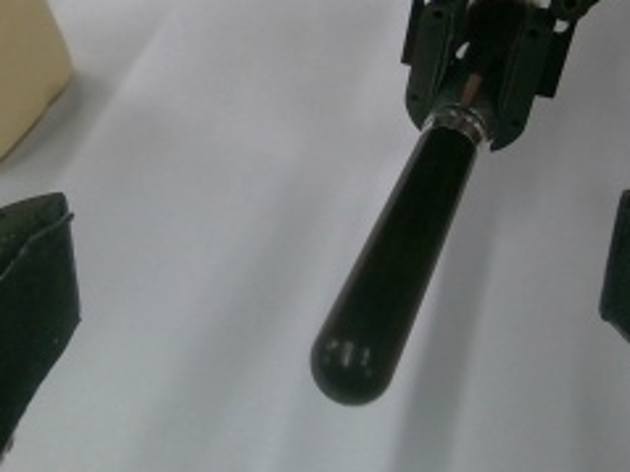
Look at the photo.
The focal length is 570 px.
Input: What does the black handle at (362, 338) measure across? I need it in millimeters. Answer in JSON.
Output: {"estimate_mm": 15}
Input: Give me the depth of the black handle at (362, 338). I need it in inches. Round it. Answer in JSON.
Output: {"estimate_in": 4}
